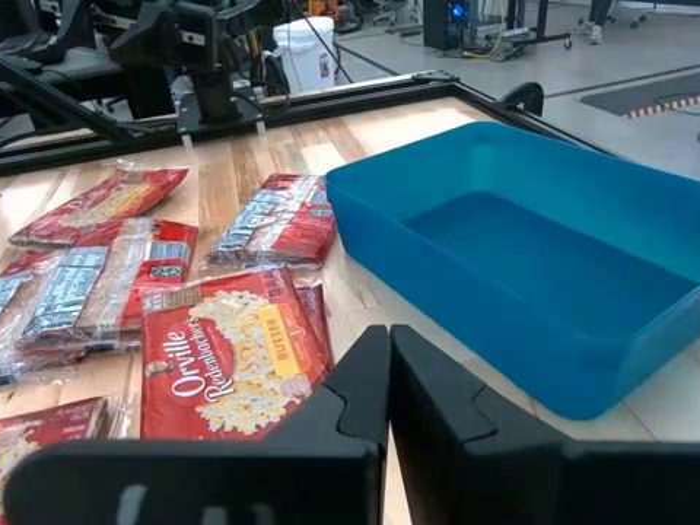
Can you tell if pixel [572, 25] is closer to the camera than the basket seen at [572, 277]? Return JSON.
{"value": false}

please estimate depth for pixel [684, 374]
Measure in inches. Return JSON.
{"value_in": 10.4}

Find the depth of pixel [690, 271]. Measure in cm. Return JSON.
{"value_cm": 33.5}

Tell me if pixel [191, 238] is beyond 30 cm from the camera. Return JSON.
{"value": true}

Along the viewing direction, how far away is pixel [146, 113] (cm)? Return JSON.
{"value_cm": 103.8}

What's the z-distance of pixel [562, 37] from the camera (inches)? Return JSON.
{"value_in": 186.4}

